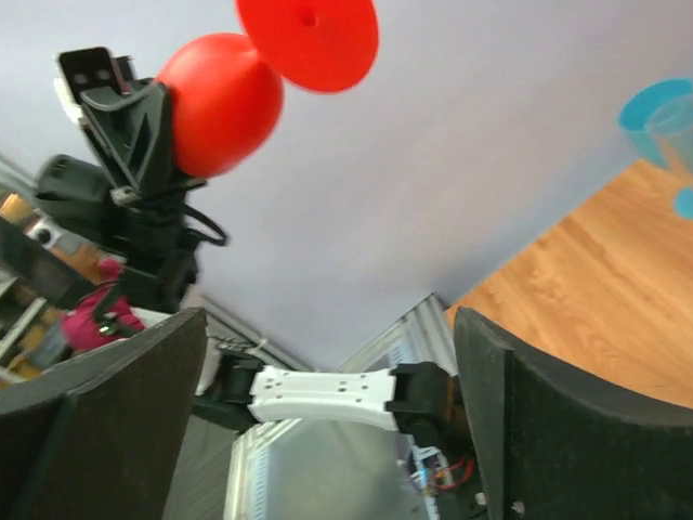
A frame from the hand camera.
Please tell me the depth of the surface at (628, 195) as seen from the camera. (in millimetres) 693
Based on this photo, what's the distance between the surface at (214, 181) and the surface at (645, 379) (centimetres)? 63.8
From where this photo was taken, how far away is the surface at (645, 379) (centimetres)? 51.5
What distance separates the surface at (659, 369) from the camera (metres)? 0.509
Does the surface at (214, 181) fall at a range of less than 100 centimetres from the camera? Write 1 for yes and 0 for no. 1
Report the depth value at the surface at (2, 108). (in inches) 25.6
